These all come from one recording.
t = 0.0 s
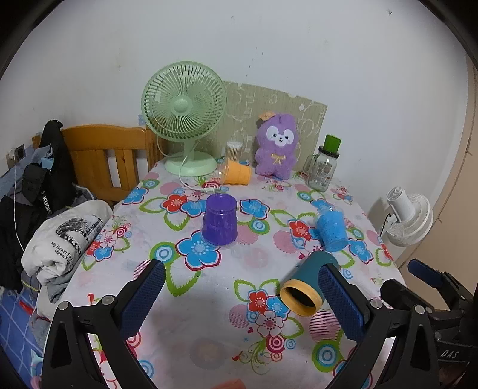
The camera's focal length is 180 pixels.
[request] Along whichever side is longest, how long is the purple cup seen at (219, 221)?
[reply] 94mm
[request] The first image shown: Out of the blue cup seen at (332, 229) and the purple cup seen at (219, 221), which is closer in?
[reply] the purple cup
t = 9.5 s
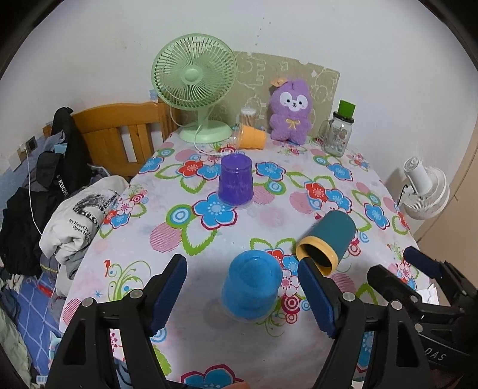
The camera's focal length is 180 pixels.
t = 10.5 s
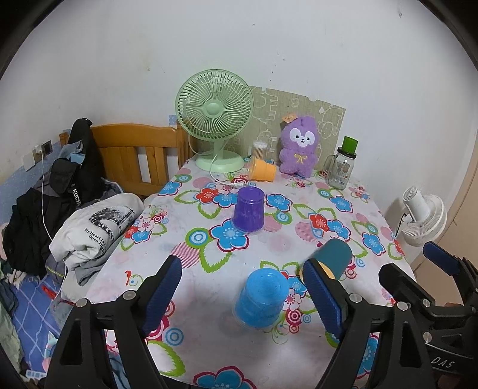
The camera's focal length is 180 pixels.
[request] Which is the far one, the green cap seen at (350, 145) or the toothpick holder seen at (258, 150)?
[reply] the toothpick holder
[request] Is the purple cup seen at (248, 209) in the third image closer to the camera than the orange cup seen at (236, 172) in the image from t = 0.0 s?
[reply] yes
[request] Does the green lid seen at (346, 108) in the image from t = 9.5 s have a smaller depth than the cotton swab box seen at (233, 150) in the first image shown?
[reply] yes
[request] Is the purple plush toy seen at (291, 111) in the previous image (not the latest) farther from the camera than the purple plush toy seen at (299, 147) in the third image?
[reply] no
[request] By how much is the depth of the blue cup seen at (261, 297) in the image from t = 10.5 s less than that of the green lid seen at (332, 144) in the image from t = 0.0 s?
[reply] 304mm
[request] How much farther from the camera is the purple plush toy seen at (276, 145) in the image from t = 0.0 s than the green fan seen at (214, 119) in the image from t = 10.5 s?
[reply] 97mm
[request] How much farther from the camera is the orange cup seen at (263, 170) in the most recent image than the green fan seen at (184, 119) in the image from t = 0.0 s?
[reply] 143mm
